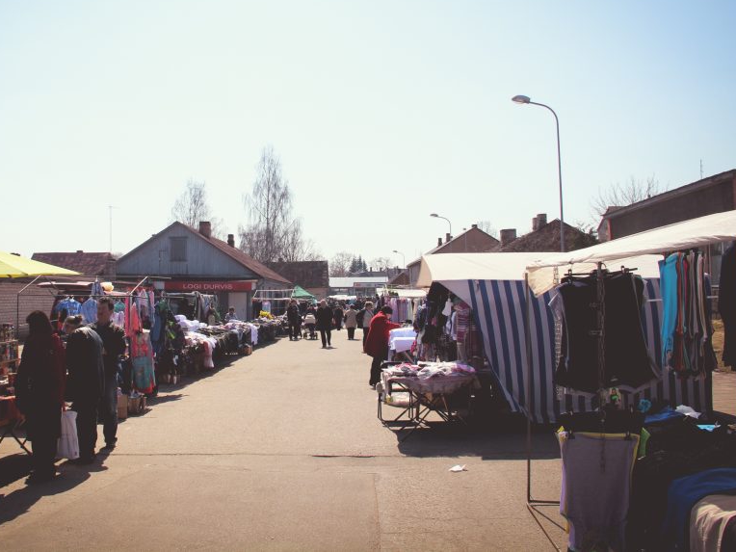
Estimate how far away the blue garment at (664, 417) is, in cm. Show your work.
Edges: (644, 420), (688, 410)
Actual size ~ 41.3 cm
Apparent size = sqrt((688 - 644)**2 + (420 - 410)**2) = 45 px
Focal length ~ 690 px
Distance from the camera = focal length * actual size / apparent size = 690 * 41.3 / 45 = 633.3 cm
